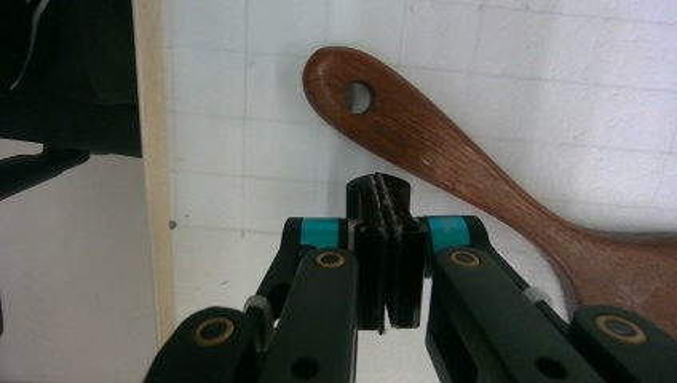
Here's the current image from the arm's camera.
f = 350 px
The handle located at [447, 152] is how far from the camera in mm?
roughly 104 mm
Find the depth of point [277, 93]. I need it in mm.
roughly 112 mm
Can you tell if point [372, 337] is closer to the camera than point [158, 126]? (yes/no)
no
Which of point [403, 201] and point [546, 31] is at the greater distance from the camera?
point [546, 31]
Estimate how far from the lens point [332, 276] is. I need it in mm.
roughly 62 mm
